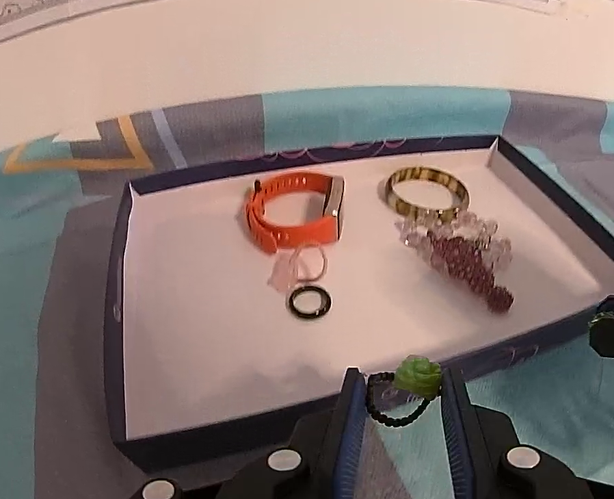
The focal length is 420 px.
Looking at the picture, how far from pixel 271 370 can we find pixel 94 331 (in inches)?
4.14

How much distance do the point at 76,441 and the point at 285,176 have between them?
0.680 feet

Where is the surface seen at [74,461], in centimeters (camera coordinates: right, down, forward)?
(-11.3, 9.2, 15.5)

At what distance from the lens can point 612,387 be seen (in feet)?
0.561

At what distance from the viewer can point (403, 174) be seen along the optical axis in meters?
0.310

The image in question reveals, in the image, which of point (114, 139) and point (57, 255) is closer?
point (57, 255)

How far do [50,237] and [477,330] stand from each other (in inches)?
11.68

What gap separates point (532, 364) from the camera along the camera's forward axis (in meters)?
0.188

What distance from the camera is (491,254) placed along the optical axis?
0.243 m

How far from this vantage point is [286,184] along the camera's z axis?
11.37 inches

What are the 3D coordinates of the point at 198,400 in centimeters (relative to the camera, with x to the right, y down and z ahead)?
(-5.2, 6.7, 18.0)

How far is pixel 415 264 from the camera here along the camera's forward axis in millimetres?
244

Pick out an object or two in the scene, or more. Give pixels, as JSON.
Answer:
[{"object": "orange watch", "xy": [295, 222]}, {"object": "bangle", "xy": [428, 189]}, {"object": "black ring", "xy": [310, 302]}]

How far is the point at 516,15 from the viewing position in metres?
0.342

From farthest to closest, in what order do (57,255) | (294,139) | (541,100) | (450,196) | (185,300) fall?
(541,100), (294,139), (450,196), (57,255), (185,300)

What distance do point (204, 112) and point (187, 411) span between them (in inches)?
9.47

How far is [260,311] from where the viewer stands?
219 mm

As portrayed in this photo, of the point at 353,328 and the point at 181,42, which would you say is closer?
the point at 353,328
